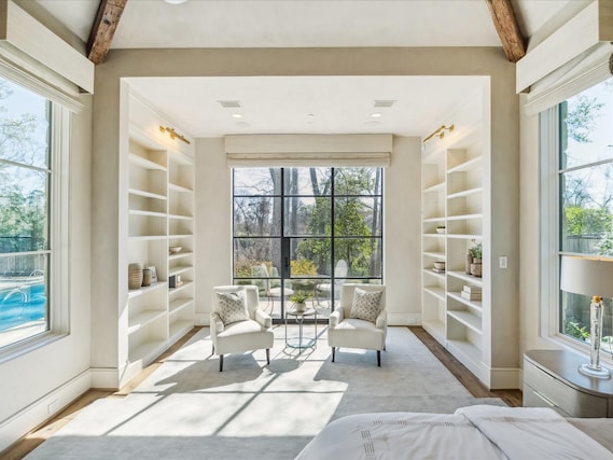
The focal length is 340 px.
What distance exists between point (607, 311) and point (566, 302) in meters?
0.43

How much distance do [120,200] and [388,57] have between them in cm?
296

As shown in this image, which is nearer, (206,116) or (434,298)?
(206,116)

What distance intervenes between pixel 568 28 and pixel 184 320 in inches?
225

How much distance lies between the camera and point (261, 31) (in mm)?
3252

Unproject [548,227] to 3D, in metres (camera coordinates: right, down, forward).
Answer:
(2.16, -0.02, 3.01)

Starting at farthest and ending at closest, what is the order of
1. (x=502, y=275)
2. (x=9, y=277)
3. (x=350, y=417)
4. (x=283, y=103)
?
(x=283, y=103), (x=502, y=275), (x=9, y=277), (x=350, y=417)

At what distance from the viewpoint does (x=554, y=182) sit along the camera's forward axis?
300cm

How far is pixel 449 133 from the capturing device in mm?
4354

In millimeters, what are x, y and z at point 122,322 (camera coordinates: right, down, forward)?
(-1801, 907, 3392)

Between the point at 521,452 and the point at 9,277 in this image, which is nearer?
the point at 521,452

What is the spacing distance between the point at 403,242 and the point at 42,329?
469 cm

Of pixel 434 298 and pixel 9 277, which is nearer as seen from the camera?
pixel 9 277

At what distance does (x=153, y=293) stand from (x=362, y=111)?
12.0 feet

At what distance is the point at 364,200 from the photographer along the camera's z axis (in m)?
5.77

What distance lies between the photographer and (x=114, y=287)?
10.9 ft

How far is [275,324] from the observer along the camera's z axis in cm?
571

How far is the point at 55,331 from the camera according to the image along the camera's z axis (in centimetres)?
307

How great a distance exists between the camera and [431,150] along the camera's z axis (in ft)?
16.6

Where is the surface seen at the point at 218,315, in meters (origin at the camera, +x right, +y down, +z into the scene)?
(-1.03, 1.00, 4.03)

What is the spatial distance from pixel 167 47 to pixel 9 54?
1.29 meters

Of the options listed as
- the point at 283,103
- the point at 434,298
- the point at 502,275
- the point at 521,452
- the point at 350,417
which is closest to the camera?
the point at 521,452

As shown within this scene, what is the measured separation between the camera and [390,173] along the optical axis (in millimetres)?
5567
